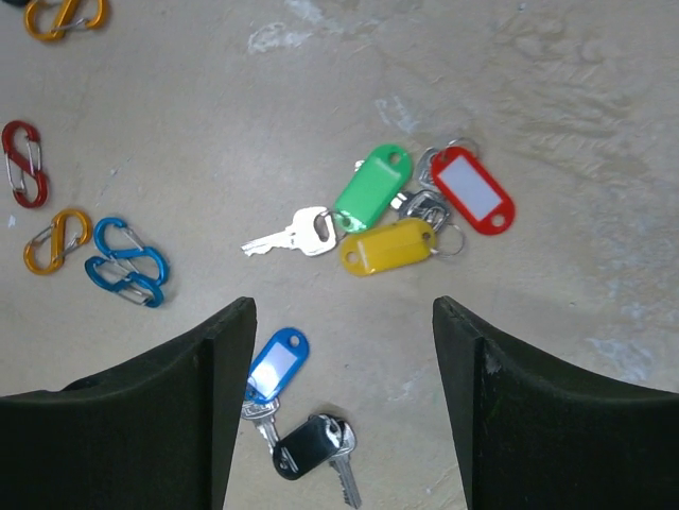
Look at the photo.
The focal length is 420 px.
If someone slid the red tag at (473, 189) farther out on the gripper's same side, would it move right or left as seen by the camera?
Right.
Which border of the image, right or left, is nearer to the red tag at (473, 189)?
Right.
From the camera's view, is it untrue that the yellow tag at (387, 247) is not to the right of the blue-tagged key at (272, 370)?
Yes.
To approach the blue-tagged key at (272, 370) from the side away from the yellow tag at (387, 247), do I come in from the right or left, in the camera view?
Left.
